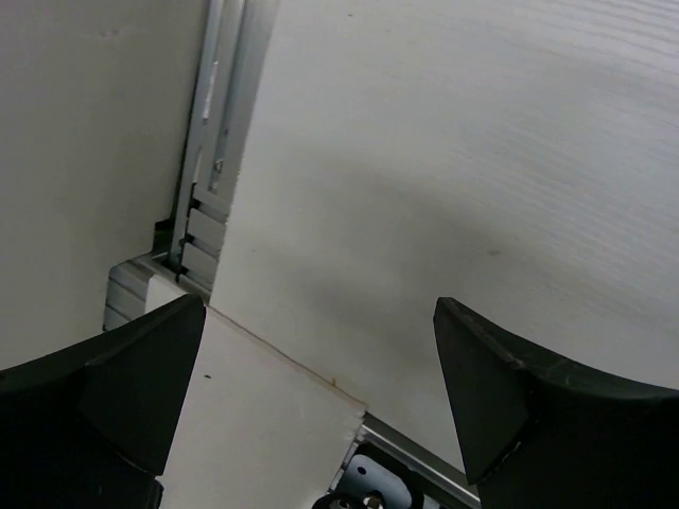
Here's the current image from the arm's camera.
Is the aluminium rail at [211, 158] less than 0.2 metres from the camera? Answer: no
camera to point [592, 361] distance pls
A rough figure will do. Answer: ~0.20 metres
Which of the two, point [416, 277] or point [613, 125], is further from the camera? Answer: point [416, 277]
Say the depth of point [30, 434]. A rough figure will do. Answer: ~0.07 metres
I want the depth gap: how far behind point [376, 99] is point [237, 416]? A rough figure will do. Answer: ~0.11 metres
